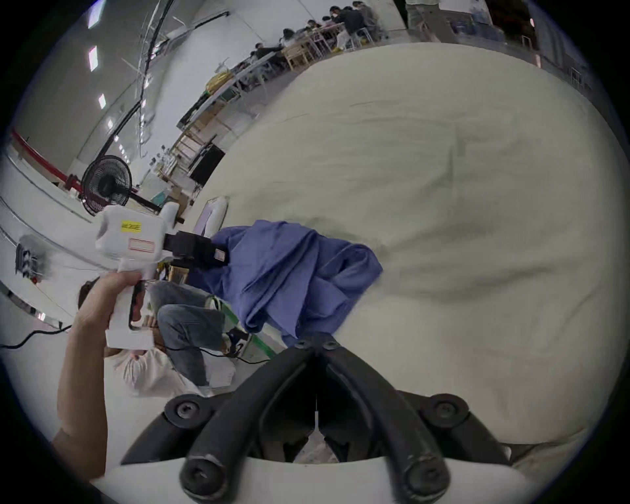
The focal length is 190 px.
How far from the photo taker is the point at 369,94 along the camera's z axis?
1.265 ft

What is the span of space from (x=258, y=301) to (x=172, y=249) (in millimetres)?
144

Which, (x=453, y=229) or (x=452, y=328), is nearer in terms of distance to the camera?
(x=452, y=328)

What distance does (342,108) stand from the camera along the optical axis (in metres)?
0.408

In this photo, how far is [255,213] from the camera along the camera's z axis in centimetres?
40.2

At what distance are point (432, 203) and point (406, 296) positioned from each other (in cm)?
13.0

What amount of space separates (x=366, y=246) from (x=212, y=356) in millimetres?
915

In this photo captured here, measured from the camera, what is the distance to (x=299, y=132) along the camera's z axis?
0.453 m

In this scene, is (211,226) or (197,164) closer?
(211,226)

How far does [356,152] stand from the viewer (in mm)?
316

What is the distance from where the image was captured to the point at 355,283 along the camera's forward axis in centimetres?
21.7

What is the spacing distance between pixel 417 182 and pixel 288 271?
0.724 feet

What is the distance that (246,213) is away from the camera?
16.61 inches

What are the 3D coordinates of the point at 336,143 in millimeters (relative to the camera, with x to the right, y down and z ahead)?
(45, -232, 355)

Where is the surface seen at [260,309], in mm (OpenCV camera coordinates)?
(-69, 72, 221)

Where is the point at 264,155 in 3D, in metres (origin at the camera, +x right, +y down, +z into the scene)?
(-0.149, -0.285, 0.493)

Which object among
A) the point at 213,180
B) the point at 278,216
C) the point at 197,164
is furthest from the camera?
the point at 197,164

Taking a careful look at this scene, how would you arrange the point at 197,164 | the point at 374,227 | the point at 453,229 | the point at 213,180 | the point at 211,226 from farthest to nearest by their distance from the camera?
the point at 197,164
the point at 213,180
the point at 211,226
the point at 374,227
the point at 453,229

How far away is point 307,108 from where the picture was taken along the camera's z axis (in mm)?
509

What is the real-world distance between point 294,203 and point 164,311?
0.614 meters

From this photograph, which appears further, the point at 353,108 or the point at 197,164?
the point at 197,164

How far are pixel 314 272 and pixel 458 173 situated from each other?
0.837 ft

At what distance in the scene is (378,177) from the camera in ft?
0.891
